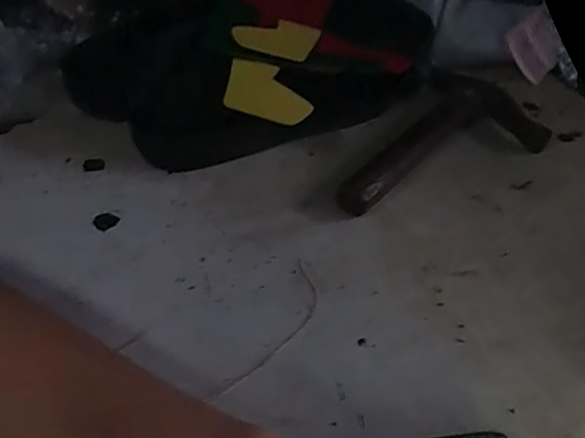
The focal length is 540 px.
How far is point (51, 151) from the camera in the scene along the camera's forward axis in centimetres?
36.5

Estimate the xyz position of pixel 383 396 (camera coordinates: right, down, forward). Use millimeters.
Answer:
(44, 87, 261)

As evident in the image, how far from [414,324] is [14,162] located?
0.279 metres

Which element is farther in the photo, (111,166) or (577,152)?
(577,152)

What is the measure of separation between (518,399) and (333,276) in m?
0.114

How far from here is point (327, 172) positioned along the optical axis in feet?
1.238

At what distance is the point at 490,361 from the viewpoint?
278 mm

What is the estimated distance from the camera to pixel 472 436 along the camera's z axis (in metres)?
0.248

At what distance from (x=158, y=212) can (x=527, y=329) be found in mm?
225

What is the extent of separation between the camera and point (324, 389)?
0.259 m

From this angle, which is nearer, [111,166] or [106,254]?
[106,254]

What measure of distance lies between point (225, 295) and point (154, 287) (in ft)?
0.129

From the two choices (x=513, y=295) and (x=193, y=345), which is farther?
(x=513, y=295)

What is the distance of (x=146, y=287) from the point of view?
0.294 meters

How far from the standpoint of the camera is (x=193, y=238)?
320 mm

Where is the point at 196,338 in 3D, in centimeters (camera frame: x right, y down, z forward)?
(-4.9, 6.1, 27.5)

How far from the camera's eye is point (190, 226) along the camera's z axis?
32.8 cm

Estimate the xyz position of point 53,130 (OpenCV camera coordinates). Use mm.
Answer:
(-168, -63, 377)

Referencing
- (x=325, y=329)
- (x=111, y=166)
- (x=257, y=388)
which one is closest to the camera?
(x=257, y=388)

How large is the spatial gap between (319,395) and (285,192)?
14.3 centimetres

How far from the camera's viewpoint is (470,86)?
0.416 meters

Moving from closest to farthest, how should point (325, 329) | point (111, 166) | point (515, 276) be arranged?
1. point (325, 329)
2. point (515, 276)
3. point (111, 166)

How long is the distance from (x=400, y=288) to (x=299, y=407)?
0.094 meters
